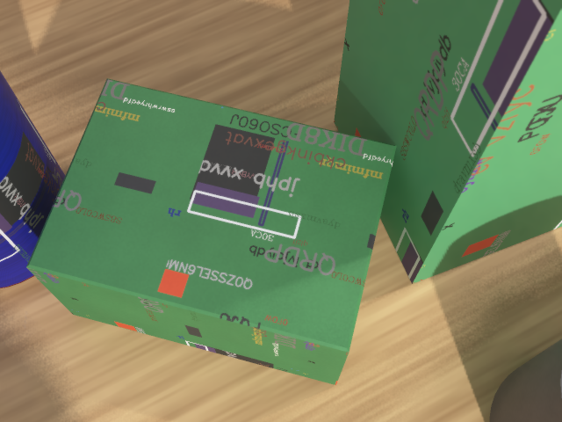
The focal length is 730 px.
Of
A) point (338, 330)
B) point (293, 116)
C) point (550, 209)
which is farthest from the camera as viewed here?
point (293, 116)

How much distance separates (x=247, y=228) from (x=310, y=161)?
0.090ft

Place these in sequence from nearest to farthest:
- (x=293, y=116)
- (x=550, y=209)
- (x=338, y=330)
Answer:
1. (x=338, y=330)
2. (x=550, y=209)
3. (x=293, y=116)

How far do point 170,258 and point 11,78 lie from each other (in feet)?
0.420

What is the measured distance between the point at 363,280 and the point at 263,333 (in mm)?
30

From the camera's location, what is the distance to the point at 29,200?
0.703ft

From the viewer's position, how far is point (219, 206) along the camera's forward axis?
0.671ft

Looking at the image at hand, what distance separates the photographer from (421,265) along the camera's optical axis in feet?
0.752

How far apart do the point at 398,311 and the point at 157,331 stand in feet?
0.262

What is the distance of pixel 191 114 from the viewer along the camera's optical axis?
0.216 metres

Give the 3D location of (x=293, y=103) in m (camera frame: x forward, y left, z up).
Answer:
(0.276, -0.005, 0.041)

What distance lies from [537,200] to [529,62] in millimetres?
91

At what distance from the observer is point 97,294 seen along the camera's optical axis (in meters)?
0.205

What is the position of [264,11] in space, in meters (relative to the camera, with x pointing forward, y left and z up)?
(0.294, 0.007, 0.081)

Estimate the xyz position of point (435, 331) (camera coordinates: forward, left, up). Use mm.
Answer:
(241, -51, -40)

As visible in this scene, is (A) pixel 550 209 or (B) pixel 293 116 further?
(B) pixel 293 116

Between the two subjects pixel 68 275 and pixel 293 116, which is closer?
pixel 68 275

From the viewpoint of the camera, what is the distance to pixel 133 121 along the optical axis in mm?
216

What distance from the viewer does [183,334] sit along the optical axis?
0.736ft

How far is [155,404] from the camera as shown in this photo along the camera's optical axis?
0.232 meters

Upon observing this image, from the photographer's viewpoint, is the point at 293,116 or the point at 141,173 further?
the point at 293,116

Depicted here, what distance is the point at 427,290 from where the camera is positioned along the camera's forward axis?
247mm

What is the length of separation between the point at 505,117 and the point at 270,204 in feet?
0.255
